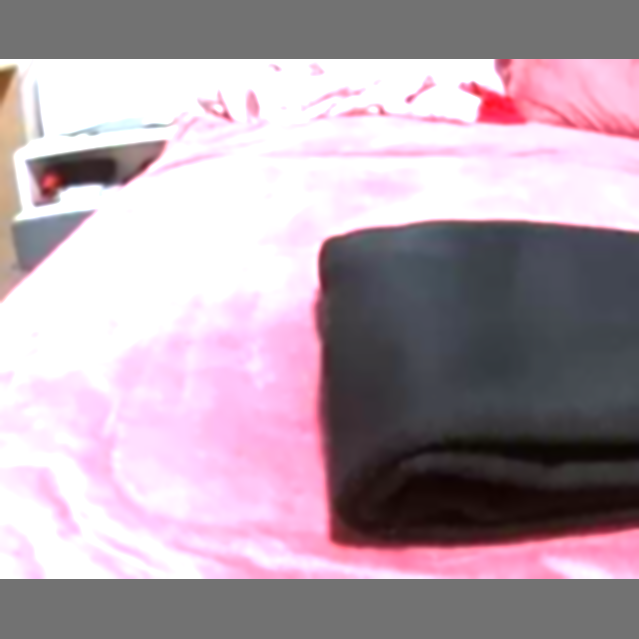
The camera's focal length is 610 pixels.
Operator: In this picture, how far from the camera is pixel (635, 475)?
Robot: ~8.9 in
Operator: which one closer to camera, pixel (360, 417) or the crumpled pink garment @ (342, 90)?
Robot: pixel (360, 417)
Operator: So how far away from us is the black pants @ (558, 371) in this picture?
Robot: ~9.8 in
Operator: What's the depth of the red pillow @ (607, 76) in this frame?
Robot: ~62.1 in
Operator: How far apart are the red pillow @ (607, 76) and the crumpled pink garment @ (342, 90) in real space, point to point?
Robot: ~31.9 in
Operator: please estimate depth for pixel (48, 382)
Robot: ~14.5 in
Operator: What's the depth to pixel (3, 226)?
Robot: ~79.3 in
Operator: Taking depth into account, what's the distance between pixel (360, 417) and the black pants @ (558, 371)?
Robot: ~3.5 in
